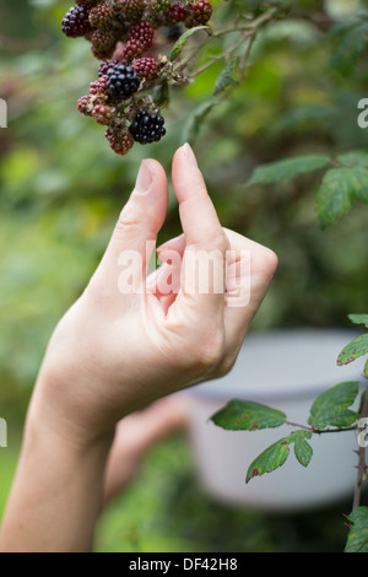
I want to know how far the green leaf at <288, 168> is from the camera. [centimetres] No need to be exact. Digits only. 57
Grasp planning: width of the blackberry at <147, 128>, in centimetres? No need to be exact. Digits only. 2
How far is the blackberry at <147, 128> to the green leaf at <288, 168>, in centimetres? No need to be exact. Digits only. 14
